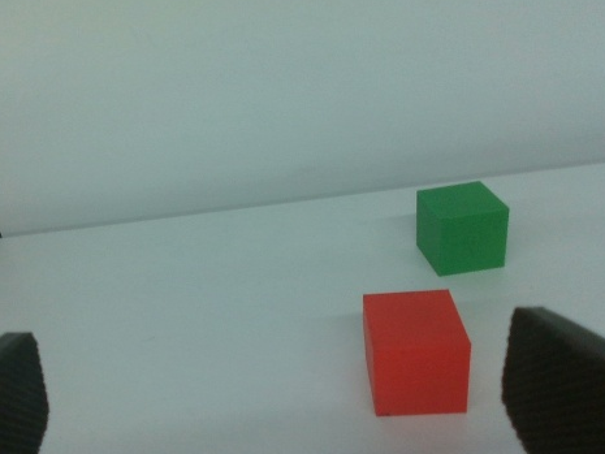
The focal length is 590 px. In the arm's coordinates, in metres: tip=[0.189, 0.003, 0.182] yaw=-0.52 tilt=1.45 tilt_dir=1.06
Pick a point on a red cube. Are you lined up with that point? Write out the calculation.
Red cube: at (416, 353)
Going straight down, the gripper lands: below the image
Offset right in the image ≈ 0.070 m
Offset up in the image ≈ 0.141 m
Image right, in the arm's axes = (cos(yaw), sin(yaw)) = (cos(-0.52), sin(-0.52)) = (0.868, -0.497)
Image up, in the arm's axes = (-sin(yaw), cos(yaw)) = (0.497, 0.868)
Move = offset right × image right + offset up × image up = 0.070 × (0.868, -0.497) + 0.141 × (0.497, 0.868) = (0.131, 0.088) m
Target = tip + move = (0.189, 0.003) + (0.131, 0.088) = (0.320, 0.091) m
Length of the move = √(0.131² + 0.088²) = 0.158 m
Lined up (within 0.02 m)? 0.158 ≥ 0.02, so no
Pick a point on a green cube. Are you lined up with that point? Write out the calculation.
Green cube: at (462, 227)
Going straight down, the gripper lands: below the image
Offset right in the image ≈ 0.137 m
Offset up in the image ≈ 0.276 m
Image right, in the arm's axes = (cos(yaw), sin(yaw)) = (cos(-0.52), sin(-0.52)) = (0.868, -0.497)
Image up, in the arm's axes = (-sin(yaw), cos(yaw)) = (0.497, 0.868)
Move = offset right × image right + offset up × image up = 0.137 × (0.868, -0.497) + 0.276 × (0.497, 0.868) = (0.256, 0.171) m
Target = tip + move = (0.189, 0.003) + (0.256, 0.171) = (0.445, 0.174) m
Length of the move = √(0.256² + 0.171²) = 0.308 m
Lined up (within 0.02 m)? 0.308 ≥ 0.02, so no
